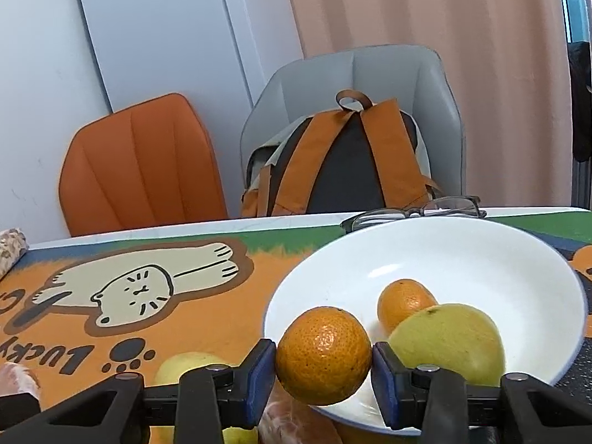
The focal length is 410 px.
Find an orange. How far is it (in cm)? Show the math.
Location: (324, 353)
Edge pixels: (295, 398), (351, 315)
Apparent size = sqrt((351 - 295)^2 + (398 - 315)^2) = 100 px
Real size: about 3.3 cm
Distance from the camera = focal length * real size / apparent size = 410 * 3.3 / 100 = 13.5 cm
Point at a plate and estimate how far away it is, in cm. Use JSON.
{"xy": [496, 268], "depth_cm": 28.8}
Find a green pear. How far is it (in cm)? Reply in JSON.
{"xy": [459, 338], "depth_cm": 17.2}
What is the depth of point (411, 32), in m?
1.251
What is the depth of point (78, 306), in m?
0.417
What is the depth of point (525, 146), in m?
1.332
